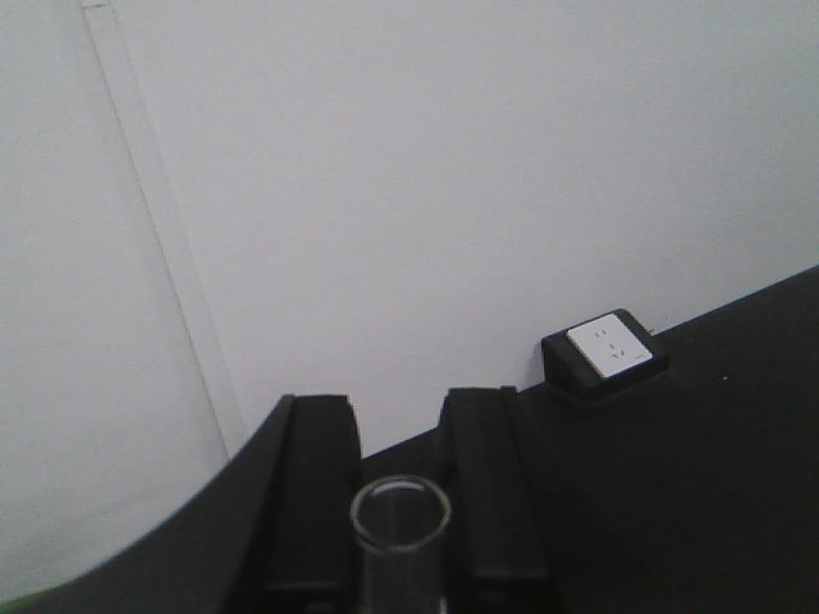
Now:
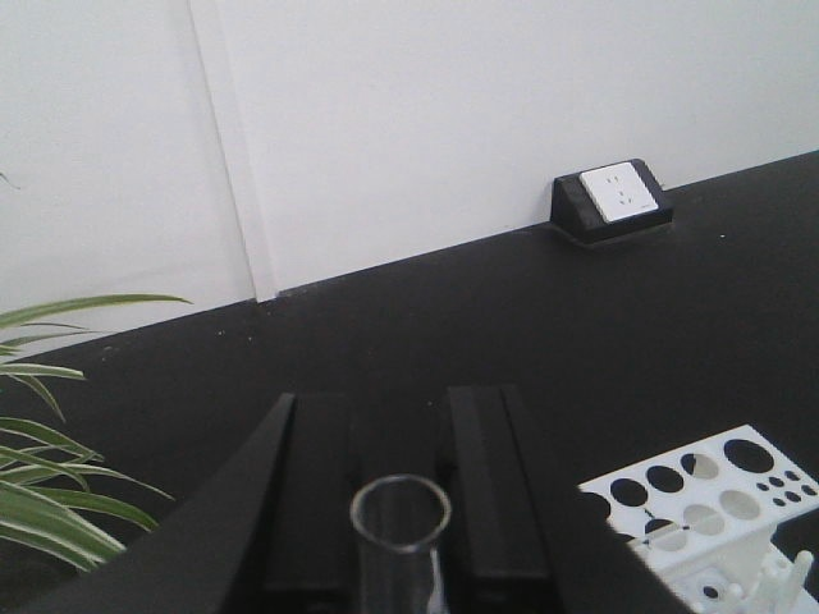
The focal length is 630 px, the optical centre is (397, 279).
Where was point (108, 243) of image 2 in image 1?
[83, 474]
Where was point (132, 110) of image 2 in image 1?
[106, 335]
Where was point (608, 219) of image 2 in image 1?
[604, 375]
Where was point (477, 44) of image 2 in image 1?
[444, 224]
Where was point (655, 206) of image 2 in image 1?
[649, 355]
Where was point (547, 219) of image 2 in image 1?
[542, 381]
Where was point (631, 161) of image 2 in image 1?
[615, 312]
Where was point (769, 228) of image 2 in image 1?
[770, 364]
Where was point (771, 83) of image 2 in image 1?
[735, 220]
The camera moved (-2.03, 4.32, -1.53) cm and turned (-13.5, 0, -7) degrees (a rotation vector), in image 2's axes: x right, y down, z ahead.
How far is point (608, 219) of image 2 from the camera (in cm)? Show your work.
Same point in image 1: (604, 375)
Lens distortion: small
Corrected for the turn = (604, 375) rotated by (13.5, 0, 7) degrees = (597, 250)
Shift in y = 250 - 219 = 31 px
Pixels from centre = 250 - 279 = -29 px
Depth = (focal length * move down - pixels from centre * move ahead) / shift = (630 * 4.32 - (-29) * (-1.53)) / 31 = (2721.6 - 44.37) / 31 = 2677.23 / 31 = 86.4 cm
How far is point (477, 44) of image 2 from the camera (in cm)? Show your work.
Same point in image 1: (444, 224)
Lens distortion: small
Corrected for the turn = (444, 224) rotated by (13.5, 0, 7) degrees = (462, 75)
Shift in y = 75 - 44 = 31 px
Pixels from centre = 75 - 279 = -204 px
Depth = (focal length * move down - pixels from centre * move ahead) / shift = (630 * 4.32 - (-204) * (-1.53)) / 31 = (2721.6 - 312.12) / 31 = 2409.48 / 31 = 77.7 cm
